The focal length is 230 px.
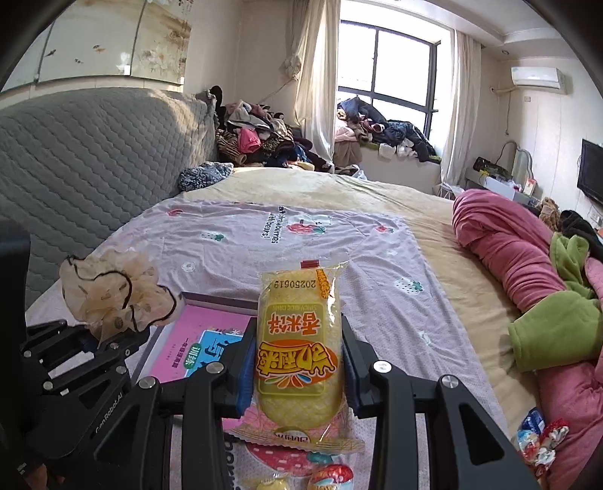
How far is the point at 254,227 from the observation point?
67.5 centimetres

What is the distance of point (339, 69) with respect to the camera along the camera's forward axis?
229.0cm

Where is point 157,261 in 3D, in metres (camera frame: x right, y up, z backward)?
(-0.355, 0.005, -0.501)

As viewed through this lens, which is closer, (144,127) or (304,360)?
(304,360)

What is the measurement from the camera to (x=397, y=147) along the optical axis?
227.4 centimetres

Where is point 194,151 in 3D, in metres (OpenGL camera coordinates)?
(-0.625, 0.668, -1.159)

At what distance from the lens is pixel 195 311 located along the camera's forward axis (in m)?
0.393

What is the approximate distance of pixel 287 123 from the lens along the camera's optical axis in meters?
2.097

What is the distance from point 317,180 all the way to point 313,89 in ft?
4.627

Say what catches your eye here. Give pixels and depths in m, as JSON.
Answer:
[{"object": "scrunchie", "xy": [113, 298], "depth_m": 0.120}, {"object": "yellow snack packet", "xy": [298, 339], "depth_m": 0.093}]

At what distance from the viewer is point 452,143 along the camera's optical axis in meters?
1.978

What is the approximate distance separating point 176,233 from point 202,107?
3.895ft

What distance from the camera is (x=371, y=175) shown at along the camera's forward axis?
8.097 ft

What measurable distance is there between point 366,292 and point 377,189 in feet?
3.136

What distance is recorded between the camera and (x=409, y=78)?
2204 mm

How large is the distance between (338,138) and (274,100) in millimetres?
809

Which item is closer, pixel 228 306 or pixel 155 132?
pixel 228 306

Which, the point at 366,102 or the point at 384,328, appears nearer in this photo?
the point at 384,328
